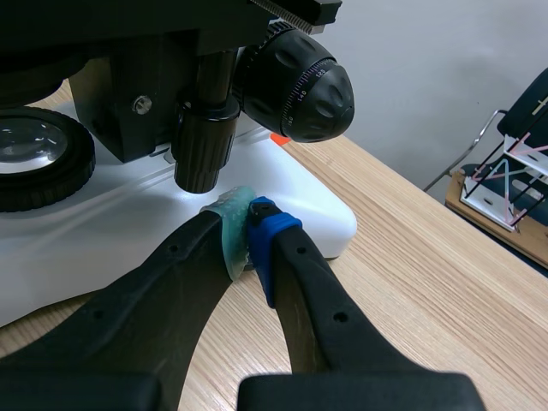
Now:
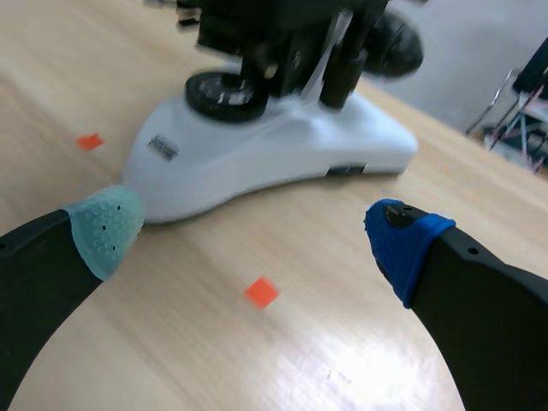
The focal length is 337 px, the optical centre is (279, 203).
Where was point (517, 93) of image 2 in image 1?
[502, 135]
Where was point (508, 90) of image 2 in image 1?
[493, 130]
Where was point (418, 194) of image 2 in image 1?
[352, 292]
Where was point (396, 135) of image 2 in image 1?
[323, 211]
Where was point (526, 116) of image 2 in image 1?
[510, 162]
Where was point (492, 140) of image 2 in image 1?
[473, 183]
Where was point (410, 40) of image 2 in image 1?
[332, 84]
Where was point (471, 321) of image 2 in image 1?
on the gripper
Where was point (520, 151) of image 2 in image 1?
[502, 196]
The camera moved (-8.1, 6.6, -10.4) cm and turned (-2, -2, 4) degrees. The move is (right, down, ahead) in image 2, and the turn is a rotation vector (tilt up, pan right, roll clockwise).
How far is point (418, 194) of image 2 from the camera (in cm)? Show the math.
In image 1: (352, 292)
Lens distortion: small
With the camera's turn undone = (352, 292) rotated by (2, 2, -4) degrees = (369, 275)
Disparity in y = 275 - 194 = 81 px
Pixels from centre = 275 - 203 = 72 px
Depth = (focal length · move down - pixels from centre · move ahead) / disparity = (337 · 6.6 - 72 · (-10.4)) / 81 = (2224.2 - (-748.8)) / 81 = 2973 / 81 = 36.7 cm
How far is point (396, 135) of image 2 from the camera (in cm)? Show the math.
In image 1: (323, 211)
Lens distortion: small
With the camera's turn undone = (323, 211) rotated by (2, 2, -4) degrees = (335, 196)
Disparity in x = 335 - 396 = -61 px
Pixels from centre = 335 - 279 = 56 px
Depth = (focal length · move right - pixels from centre · move ahead) / disparity = (337 · (-8.1) - 56 · (-10.4)) / (-61) = (-2729.7 - (-582.4)) / (-61) = -2147.3 / (-61) = 35.2 cm
